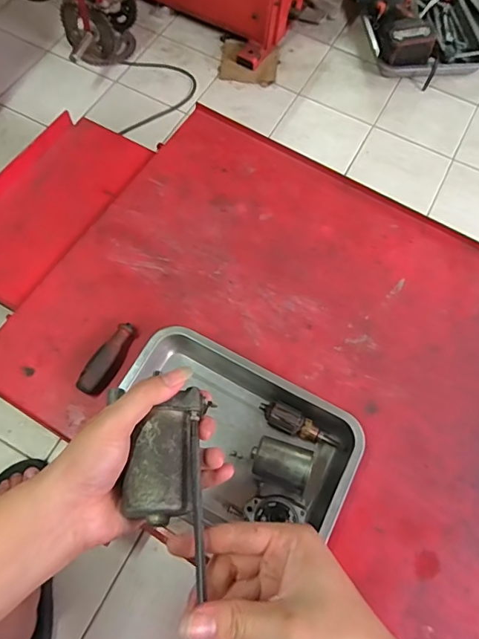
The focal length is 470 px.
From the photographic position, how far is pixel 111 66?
112.9cm

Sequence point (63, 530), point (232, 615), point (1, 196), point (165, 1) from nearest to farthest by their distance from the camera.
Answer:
1. point (232, 615)
2. point (63, 530)
3. point (1, 196)
4. point (165, 1)

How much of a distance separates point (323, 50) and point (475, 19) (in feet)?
1.350

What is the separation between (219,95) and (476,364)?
0.817 meters

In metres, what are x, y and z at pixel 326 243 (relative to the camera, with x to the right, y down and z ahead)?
(0.139, -0.122, 0.762)

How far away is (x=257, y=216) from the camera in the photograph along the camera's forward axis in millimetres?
772

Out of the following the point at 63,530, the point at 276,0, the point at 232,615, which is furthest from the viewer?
the point at 276,0

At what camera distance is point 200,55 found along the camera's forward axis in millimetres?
1177

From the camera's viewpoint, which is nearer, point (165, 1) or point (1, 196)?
point (1, 196)

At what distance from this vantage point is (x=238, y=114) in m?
1.096

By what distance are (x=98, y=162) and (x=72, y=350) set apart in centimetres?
33.5

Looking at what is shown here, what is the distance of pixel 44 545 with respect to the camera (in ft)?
0.980

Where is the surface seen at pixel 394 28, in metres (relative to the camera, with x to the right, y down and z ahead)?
(0.362, -0.678, 1.116)

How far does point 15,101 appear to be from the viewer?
3.522 ft

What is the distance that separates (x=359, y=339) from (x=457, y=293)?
0.591ft

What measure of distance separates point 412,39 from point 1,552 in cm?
123.4

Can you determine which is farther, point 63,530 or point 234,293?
point 234,293

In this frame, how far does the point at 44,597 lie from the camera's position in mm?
674

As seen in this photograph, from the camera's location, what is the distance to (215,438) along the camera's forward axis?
0.644m

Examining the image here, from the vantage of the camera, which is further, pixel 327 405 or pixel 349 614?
pixel 327 405

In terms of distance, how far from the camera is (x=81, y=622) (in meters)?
0.702

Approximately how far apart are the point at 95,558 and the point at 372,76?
3.896ft

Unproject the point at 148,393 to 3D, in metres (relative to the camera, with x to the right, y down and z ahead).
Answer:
(-0.063, 0.051, 0.327)
